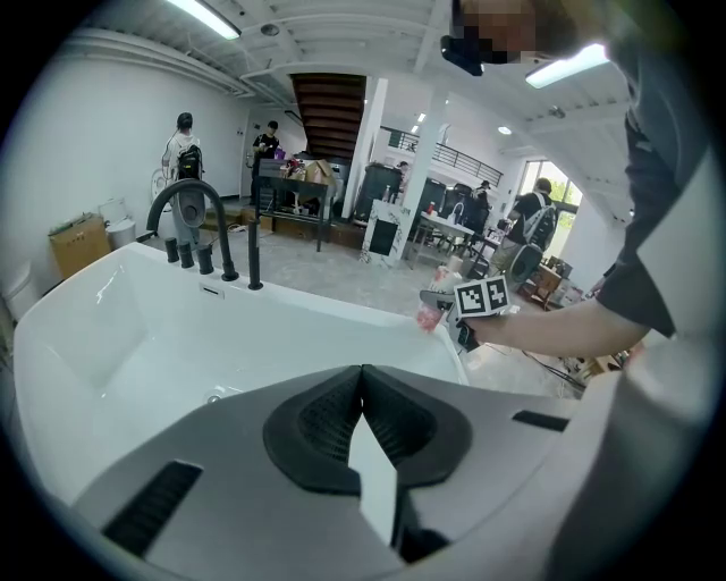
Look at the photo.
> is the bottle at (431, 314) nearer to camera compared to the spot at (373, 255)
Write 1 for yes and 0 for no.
1
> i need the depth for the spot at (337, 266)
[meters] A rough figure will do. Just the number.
2.0
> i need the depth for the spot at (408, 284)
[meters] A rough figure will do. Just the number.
2.0
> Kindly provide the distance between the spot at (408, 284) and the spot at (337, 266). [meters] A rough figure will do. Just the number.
0.9
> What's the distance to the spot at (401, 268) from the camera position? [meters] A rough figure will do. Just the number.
2.4
